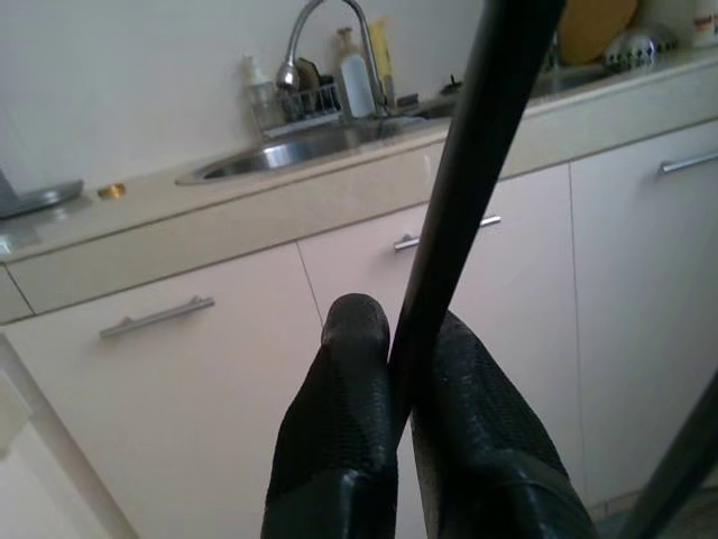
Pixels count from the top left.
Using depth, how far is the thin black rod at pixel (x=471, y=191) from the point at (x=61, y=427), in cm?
73.3
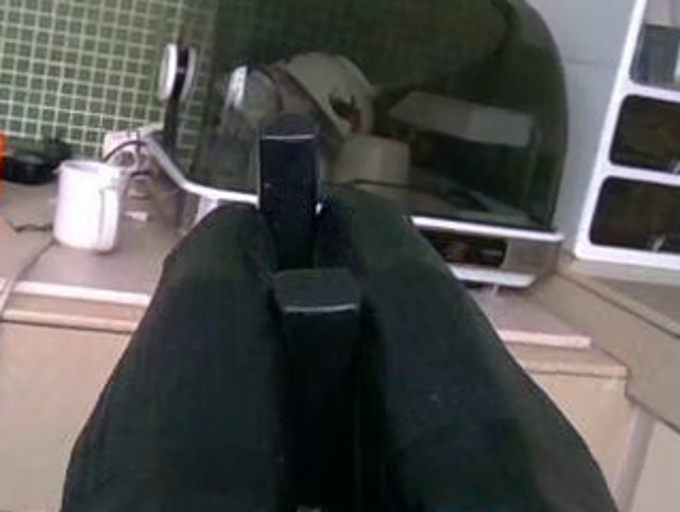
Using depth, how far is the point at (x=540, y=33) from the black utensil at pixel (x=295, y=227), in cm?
85.6
